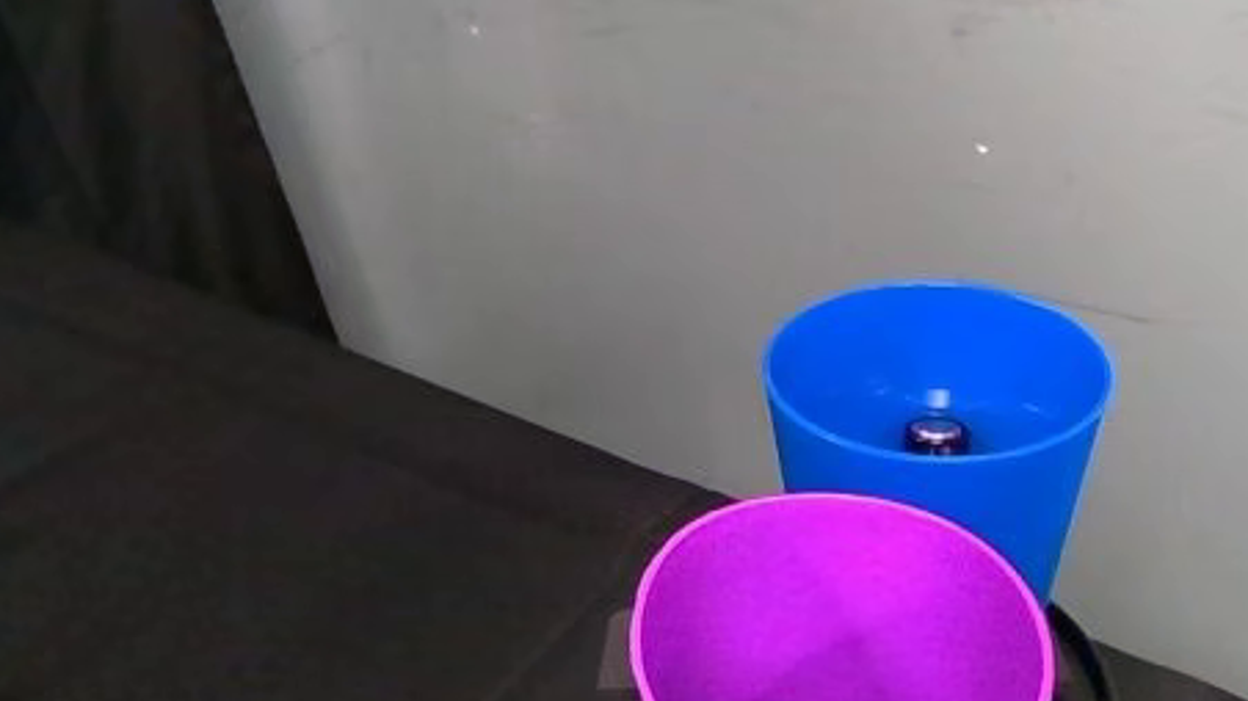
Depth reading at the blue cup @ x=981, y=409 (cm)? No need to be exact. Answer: 23
